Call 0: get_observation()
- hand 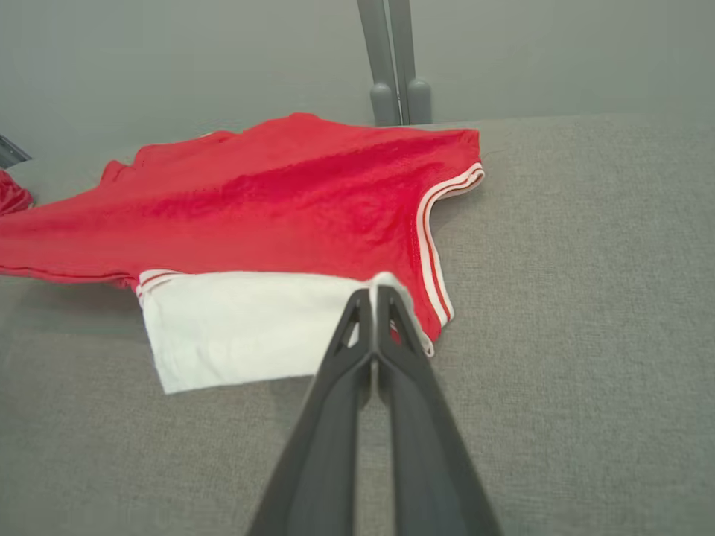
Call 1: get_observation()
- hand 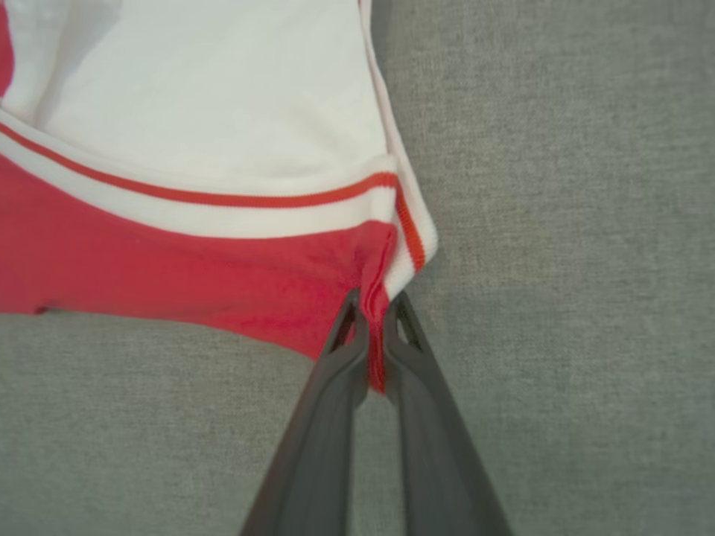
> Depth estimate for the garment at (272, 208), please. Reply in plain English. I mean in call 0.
Looks like 32.5 centimetres.
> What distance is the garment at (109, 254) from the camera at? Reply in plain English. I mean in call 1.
Estimated at 13.8 centimetres.
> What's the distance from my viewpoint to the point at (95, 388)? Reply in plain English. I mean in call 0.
I'd say 30.5 centimetres.
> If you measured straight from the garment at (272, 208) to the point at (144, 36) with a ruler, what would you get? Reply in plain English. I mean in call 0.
Approximately 54.5 centimetres.
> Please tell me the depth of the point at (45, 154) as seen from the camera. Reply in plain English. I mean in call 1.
The camera is 13.6 centimetres from the point at (45, 154).
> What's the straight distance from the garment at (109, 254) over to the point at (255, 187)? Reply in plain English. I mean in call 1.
6.4 centimetres
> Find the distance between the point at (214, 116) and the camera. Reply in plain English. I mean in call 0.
Close to 75.2 centimetres.
